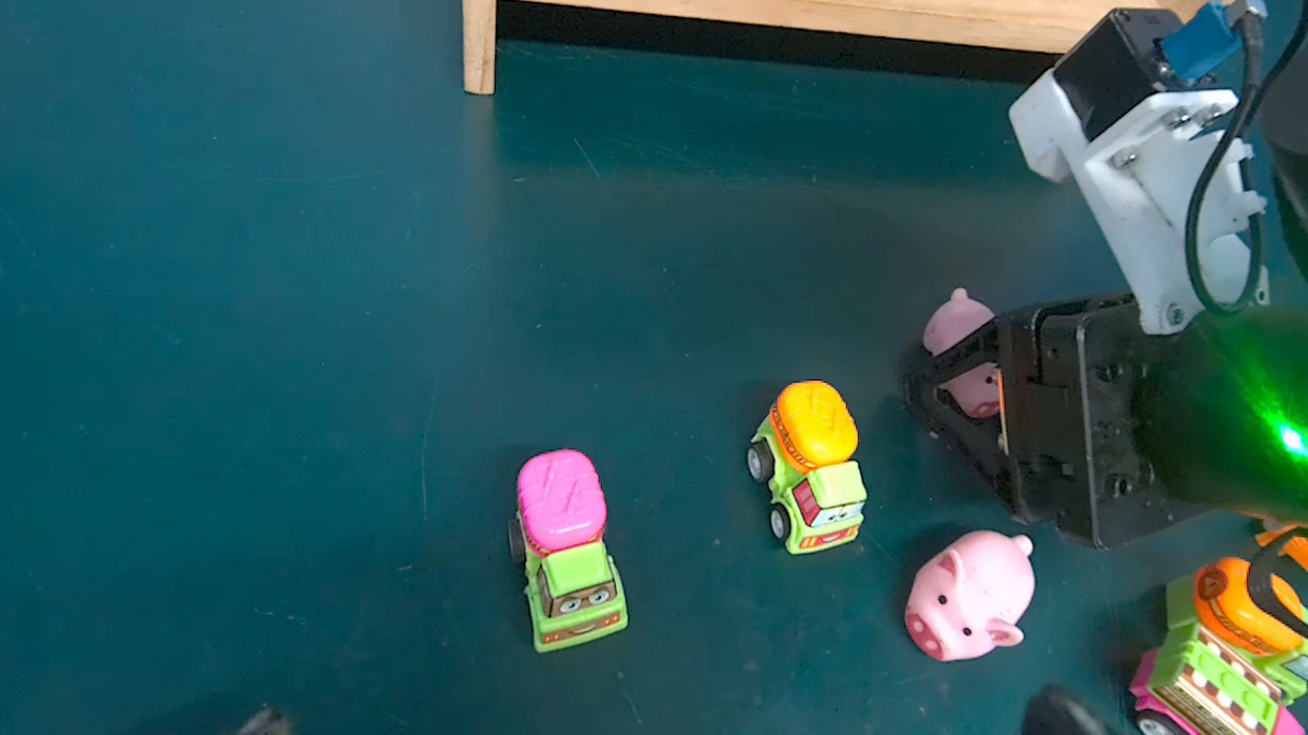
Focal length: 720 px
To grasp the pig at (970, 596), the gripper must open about 0.040 m.
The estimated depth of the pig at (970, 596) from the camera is 0.239 m.
